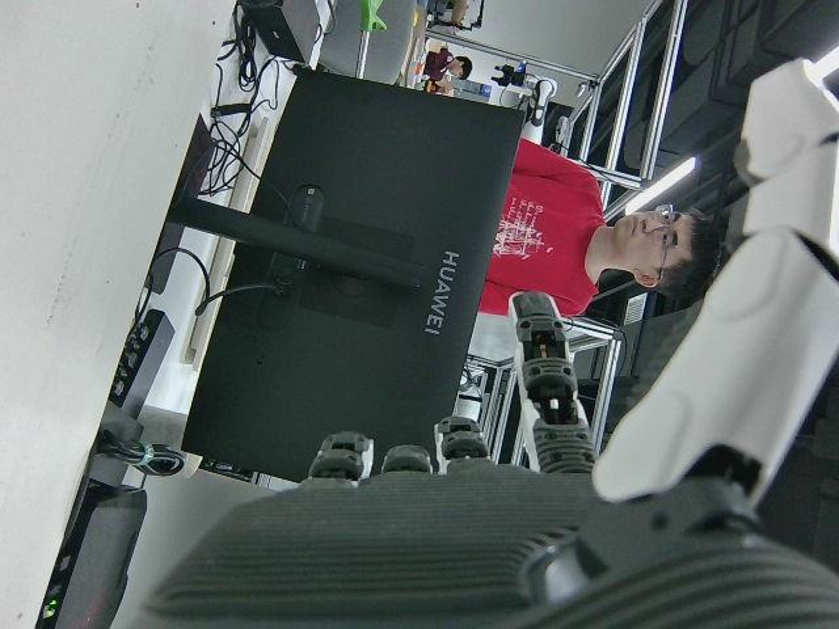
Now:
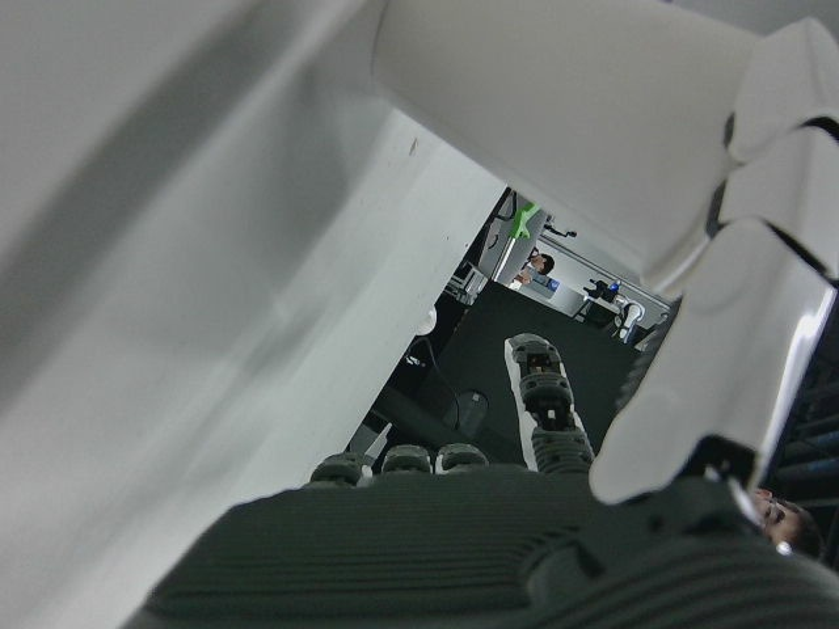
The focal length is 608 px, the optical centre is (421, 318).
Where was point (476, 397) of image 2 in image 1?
[310, 191]
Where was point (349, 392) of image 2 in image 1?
[69, 191]
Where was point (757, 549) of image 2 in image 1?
on the gripper
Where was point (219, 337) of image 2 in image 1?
out of view
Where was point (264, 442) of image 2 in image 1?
out of view
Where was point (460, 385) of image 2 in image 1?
[293, 185]
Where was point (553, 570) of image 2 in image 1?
on the gripper
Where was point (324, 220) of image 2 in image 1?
out of view
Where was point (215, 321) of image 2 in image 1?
out of view
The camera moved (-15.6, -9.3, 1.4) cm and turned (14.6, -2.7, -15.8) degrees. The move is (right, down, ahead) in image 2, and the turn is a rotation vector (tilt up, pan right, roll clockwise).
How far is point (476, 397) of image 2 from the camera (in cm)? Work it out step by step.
Same point in image 1: (310, 191)
Lens distortion: small
Corrected for the turn = (310, 191) rotated by (-14.6, 2.7, 15.8) degrees = (358, 326)
Parallax in x = 358 - 476 = -118 px
Pixels from centre = 358 - 421 = -63 px
Depth = (focal length * move right - pixels from centre * move ahead) / parallax = (608 * (-15.6) - (-63) * 1.4) / (-118) = (-9484.8 - (-88.2)) / (-118) = -9396.6 / (-118) = 79.6 cm
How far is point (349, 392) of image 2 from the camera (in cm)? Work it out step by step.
Same point in image 1: (69, 191)
Lens distortion: small
Corrected for the turn = (69, 191) rotated by (-14.6, 2.7, 15.8) degrees = (142, 266)
Parallax in x = 142 - 349 = -207 px
Pixels from centre = 142 - 421 = -279 px
Depth = (focal length * move right - pixels from centre * move ahead) / parallax = (608 * (-15.6) - (-279) * 1.4) / (-207) = (-9484.8 - (-390.6)) / (-207) = -9094.2 / (-207) = 43.9 cm
